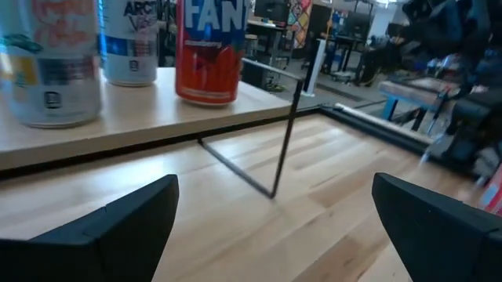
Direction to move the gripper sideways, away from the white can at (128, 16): right.
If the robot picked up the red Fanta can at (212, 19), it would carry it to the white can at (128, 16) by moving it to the left in the frame.
